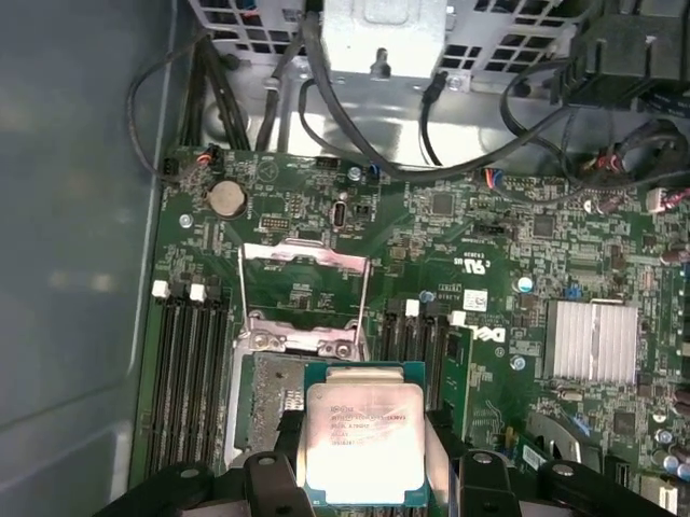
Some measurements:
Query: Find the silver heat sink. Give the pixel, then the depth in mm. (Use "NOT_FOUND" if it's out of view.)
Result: (592,343), 226 mm
